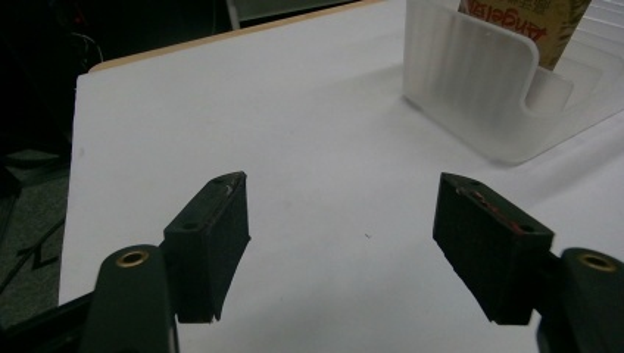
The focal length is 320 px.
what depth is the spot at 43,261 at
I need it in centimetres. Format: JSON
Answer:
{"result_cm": 95.5}
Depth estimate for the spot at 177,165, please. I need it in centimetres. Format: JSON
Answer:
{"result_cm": 26.0}
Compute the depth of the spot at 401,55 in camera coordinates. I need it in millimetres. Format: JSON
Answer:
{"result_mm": 376}
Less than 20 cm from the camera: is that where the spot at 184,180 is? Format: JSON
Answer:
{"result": false}
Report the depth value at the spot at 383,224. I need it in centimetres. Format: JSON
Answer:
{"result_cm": 21.1}
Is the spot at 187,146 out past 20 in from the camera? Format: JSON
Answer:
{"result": false}
